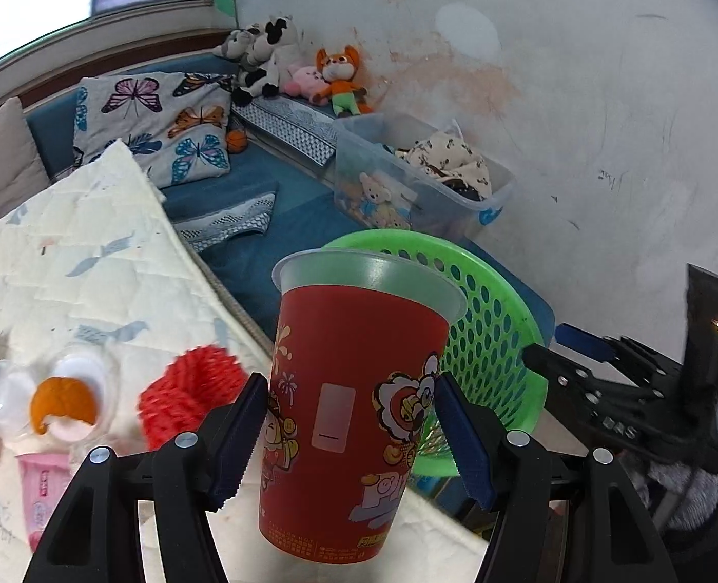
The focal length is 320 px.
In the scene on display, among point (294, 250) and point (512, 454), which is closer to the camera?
point (512, 454)

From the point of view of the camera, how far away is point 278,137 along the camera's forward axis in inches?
37.06

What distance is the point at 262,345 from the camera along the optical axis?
0.251 metres

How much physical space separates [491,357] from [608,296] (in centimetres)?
63.8

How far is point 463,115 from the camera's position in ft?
2.477

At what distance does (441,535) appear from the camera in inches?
6.74

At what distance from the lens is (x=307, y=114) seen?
0.889m

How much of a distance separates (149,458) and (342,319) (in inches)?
2.79

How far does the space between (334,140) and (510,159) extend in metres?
0.498

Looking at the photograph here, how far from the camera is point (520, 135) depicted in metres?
0.678

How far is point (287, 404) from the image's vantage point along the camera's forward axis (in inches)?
3.73

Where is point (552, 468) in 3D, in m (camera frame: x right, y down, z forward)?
(0.052, 0.046, 0.062)

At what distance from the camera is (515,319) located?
337 mm

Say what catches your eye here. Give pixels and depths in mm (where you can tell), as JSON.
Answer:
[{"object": "clear tray", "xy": [63, 406]}, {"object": "green mesh basket", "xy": [493, 328]}, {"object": "pink packet", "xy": [43, 491]}, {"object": "frosted lid", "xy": [374, 274], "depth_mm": 99}, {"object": "quilt", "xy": [68, 256]}, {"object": "red mesh wad", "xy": [186, 388]}]

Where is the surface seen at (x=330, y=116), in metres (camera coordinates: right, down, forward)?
(-0.086, -0.559, 0.896)

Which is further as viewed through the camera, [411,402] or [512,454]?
[411,402]

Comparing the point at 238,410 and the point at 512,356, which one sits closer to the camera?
the point at 238,410

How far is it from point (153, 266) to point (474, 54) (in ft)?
2.883
